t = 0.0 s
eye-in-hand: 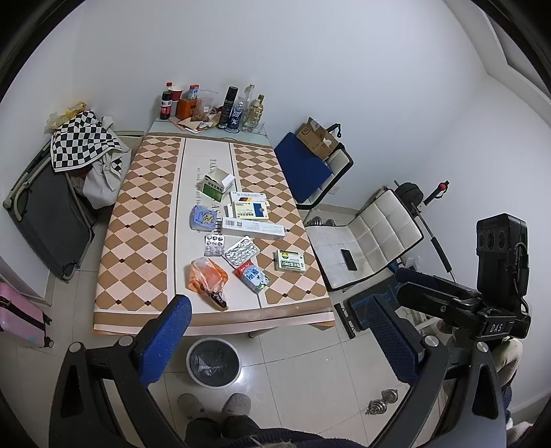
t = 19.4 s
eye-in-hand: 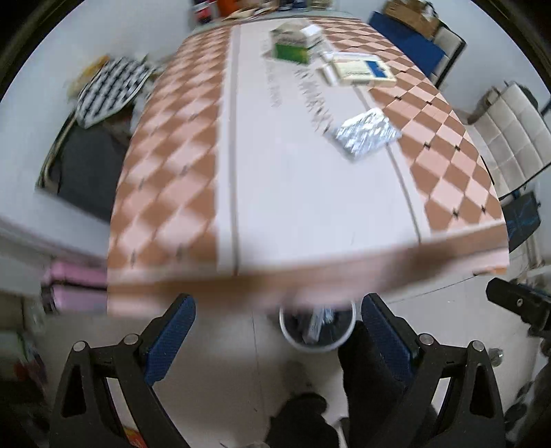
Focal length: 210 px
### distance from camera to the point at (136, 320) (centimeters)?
about 93.5 centimetres

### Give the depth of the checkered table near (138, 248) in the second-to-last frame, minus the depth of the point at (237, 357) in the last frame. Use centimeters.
-36.1 centimetres

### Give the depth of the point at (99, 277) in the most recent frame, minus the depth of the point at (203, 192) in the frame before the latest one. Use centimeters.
20.8 centimetres

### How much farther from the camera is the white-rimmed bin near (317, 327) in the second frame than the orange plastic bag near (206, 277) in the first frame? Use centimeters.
20.5 centimetres

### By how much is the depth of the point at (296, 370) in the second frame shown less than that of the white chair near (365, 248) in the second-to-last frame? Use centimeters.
41.3 centimetres

